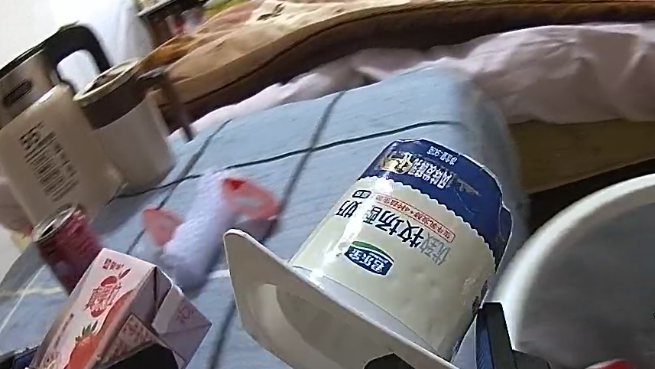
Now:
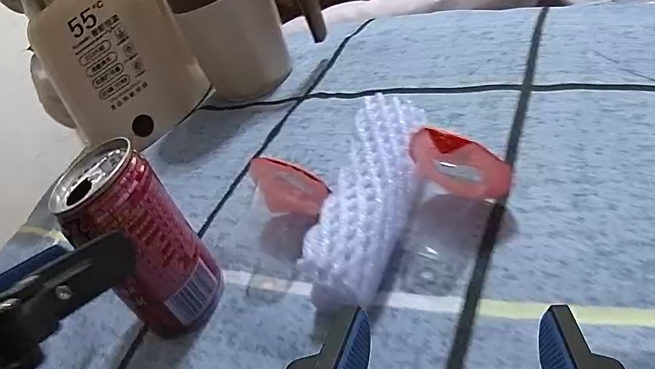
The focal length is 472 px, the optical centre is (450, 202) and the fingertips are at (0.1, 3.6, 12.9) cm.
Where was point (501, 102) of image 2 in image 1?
[293, 161]
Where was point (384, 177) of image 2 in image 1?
[209, 212]
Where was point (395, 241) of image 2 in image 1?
[213, 246]
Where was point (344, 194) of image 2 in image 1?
[186, 223]
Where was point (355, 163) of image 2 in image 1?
[194, 207]
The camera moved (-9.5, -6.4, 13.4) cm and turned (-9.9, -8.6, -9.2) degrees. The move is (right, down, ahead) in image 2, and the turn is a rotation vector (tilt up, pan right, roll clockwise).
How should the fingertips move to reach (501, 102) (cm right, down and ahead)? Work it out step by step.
In image 1: (293, 161)
Lens distortion: too large to triangulate
Depth by eye ≈ 26.9 cm
Right of the camera = (x − centre x) × depth / focal length = (501 − 450) × 26.9 / 472 = 2.9 cm
Down from the camera = (y − centre y) × depth / focal length = (102 − 202) × 26.9 / 472 = -5.7 cm
Offset = (right, down, depth) − fingertips = (2.9, -5.7, 26.9) − (0.1, 3.6, 12.9) = (2.8, -9.3, 14.0) cm
Is that point where the fingertips would close? no
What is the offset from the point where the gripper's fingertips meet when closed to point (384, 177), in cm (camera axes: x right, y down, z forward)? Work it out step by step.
In image 1: (209, 212)
Lens distortion: too large to triangulate
Depth by eye ≈ 20.0 cm
Right of the camera = (x − centre x) × depth / focal length = (384 − 450) × 20.0 / 472 = -2.8 cm
Down from the camera = (y − centre y) × depth / focal length = (177 − 202) × 20.0 / 472 = -1.1 cm
Offset = (right, down, depth) − fingertips = (-2.8, -1.1, 20.0) − (0.1, 3.6, 12.9) = (-2.9, -4.7, 7.1) cm
Is that point where the fingertips would close? no
